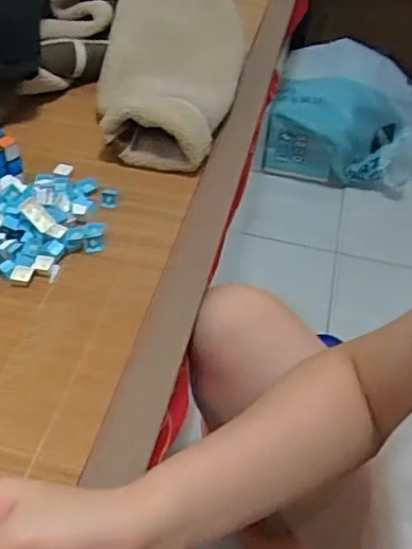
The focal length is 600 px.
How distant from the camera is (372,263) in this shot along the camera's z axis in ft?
4.462

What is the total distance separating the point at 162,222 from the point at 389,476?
1.268 feet

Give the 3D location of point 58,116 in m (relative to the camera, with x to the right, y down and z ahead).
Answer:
(-0.196, -0.211, 0.784)

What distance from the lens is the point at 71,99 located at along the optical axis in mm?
814

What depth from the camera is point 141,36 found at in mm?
839

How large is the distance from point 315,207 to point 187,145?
0.817 metres

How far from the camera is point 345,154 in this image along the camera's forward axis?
1.430 m

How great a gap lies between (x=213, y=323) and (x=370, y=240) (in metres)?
0.891

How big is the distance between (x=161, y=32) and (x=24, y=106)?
228 mm

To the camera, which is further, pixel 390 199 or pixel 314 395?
pixel 390 199

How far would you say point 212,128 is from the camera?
29.01 inches

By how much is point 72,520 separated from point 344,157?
125.4 cm

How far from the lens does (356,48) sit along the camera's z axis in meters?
1.522

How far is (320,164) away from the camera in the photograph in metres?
1.423

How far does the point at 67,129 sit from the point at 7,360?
0.355m

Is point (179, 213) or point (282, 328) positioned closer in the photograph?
point (282, 328)

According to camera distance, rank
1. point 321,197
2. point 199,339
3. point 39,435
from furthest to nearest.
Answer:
point 321,197, point 199,339, point 39,435

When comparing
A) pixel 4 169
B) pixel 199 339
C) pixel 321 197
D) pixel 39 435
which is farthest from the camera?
pixel 321 197

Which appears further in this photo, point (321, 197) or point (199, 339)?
point (321, 197)

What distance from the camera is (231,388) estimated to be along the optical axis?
1.883 feet

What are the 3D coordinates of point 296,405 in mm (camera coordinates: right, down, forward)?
(61, 88, 406)

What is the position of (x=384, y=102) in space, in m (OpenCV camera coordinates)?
(0.456, -0.438, 1.499)

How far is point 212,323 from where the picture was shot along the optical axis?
0.584m
